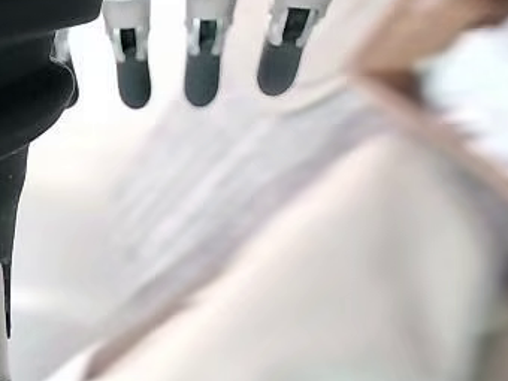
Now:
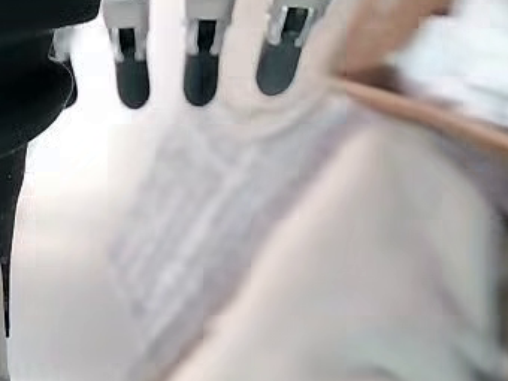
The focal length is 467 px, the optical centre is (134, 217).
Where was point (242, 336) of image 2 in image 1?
[210, 326]
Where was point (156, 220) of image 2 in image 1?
[163, 173]
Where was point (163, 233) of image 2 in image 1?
[167, 188]
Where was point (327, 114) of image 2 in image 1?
[353, 100]
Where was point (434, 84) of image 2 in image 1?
[458, 104]
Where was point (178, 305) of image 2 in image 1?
[169, 260]
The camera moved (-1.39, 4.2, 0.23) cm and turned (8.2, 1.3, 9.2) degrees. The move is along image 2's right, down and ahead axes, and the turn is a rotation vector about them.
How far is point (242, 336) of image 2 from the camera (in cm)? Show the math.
Match in image 1: (210, 326)
Lens distortion: small
Without the rotation = (210, 326) rotated by (-8.2, -1.3, -9.2) degrees = (225, 385)
Parallax in y = 385 − 336 = 49 px
Pixels from centre = 385 − 217 = 168 px
Depth = (focal length × move down − pixels from centre × move ahead) / parallax = (467 × 4.2 − 168 × 0.23) / 49 = (1961.4 − 38.64) / 49 = 1922.76 / 49 = 39.2 cm
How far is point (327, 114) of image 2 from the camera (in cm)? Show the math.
Match in image 1: (353, 100)
Lens distortion: small
Without the rotation = (353, 100) rotated by (-8.2, -1.3, -9.2) degrees = (319, 139)
Parallax in y = 139 − 114 = 25 px
Pixels from centre = 139 − 217 = -78 px
Depth = (focal length × move down − pixels from centre × move ahead) / parallax = (467 × 4.2 − (-78) × 0.23) / 25 = (1961.4 − (-17.94)) / 25 = 1979.34 / 25 = 79.2 cm
